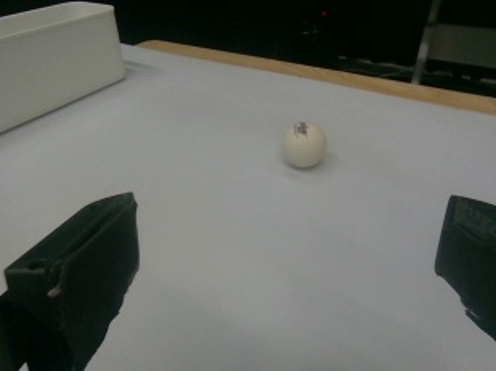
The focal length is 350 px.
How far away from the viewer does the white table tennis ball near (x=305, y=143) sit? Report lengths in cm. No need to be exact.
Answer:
30 centimetres
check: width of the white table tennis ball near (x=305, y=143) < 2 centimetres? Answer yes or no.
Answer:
no
